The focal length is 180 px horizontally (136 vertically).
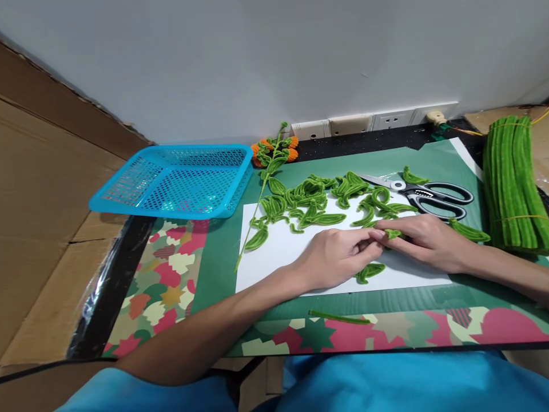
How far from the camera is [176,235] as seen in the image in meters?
0.39

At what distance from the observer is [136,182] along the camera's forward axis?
46.9cm

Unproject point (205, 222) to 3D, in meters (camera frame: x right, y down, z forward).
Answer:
(-0.123, 0.041, 0.378)

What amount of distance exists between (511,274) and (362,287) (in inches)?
6.40

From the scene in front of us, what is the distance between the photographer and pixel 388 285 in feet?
0.73

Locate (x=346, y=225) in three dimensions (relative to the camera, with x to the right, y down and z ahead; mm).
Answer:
(120, 43, 286)

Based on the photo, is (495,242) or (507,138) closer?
(495,242)

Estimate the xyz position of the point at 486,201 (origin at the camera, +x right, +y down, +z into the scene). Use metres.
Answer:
(0.328, -0.009, 0.223)

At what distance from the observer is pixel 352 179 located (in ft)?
1.06

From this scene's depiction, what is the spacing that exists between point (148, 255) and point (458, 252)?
47.5 centimetres

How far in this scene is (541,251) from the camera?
0.513 ft

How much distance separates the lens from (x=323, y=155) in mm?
386

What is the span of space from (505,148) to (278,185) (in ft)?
1.28

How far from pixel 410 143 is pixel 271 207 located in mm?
336

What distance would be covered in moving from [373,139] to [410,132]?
0.08m

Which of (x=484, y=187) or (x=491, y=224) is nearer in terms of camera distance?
(x=491, y=224)

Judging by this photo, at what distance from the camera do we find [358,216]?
0.29 metres

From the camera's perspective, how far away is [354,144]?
1.245 feet

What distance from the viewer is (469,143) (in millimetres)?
287

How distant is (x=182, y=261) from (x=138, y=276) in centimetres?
8.1
